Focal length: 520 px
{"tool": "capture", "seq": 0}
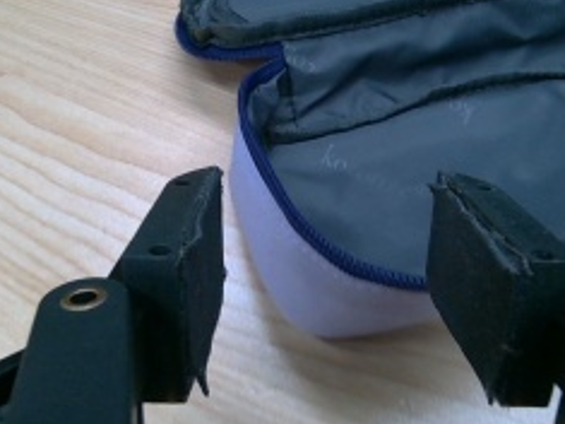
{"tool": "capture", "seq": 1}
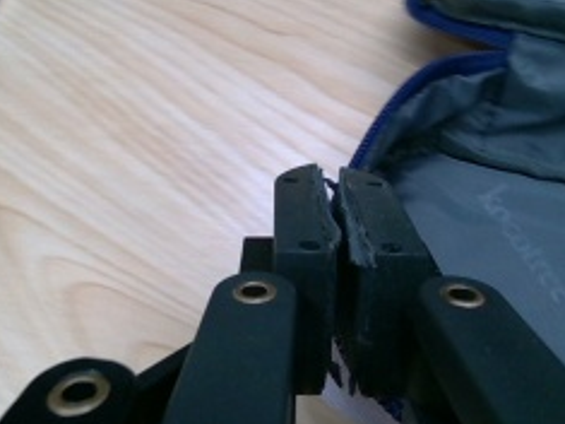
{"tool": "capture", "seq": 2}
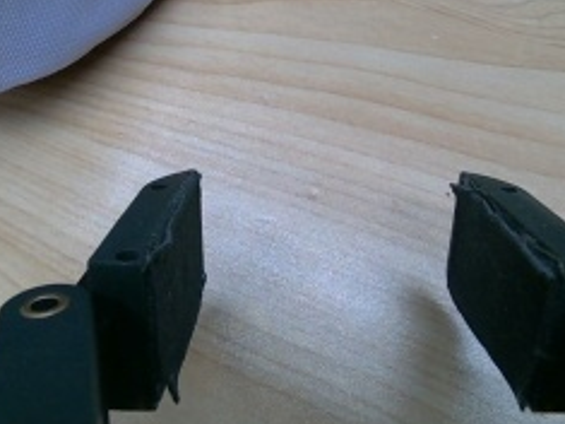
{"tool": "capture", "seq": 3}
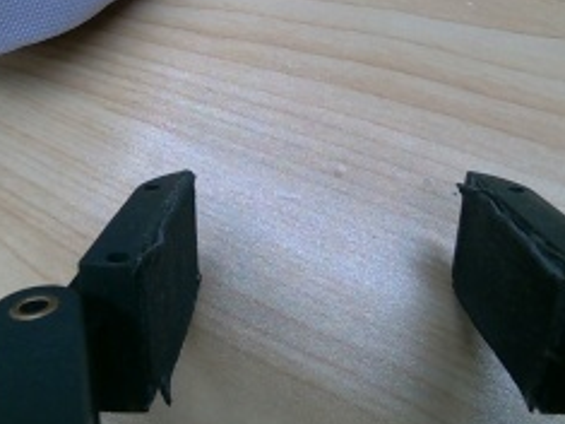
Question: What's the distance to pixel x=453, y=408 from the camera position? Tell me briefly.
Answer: Looks like 9.6 centimetres.

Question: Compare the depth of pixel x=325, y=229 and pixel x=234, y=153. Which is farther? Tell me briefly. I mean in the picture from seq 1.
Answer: The more distant is pixel x=234, y=153.

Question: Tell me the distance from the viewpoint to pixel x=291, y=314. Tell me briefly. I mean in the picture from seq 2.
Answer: Roughly 11.2 centimetres.

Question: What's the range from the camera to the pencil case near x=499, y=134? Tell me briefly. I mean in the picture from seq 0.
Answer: Estimated at 21.7 centimetres.

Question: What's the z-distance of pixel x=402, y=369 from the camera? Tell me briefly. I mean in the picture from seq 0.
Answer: The camera is 16.7 centimetres from pixel x=402, y=369.

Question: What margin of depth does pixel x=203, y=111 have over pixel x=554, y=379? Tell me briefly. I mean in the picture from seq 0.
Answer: I'd say 16.0 centimetres.

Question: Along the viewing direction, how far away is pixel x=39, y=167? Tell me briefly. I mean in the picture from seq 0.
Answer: Roughly 22.0 centimetres from the viewpoint.

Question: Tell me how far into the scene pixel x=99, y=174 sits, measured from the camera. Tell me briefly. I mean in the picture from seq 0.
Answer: Estimated at 21.7 centimetres.

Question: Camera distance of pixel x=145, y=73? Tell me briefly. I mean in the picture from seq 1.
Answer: 21.1 centimetres.

